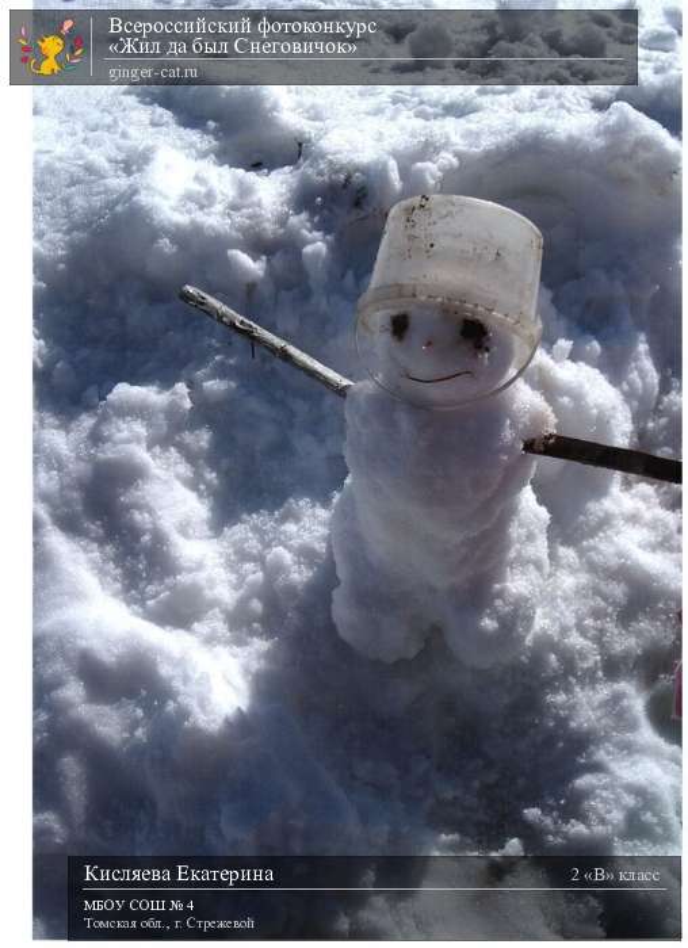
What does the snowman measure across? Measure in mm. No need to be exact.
177 mm
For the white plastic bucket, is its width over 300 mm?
no
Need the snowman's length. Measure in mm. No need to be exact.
397 mm
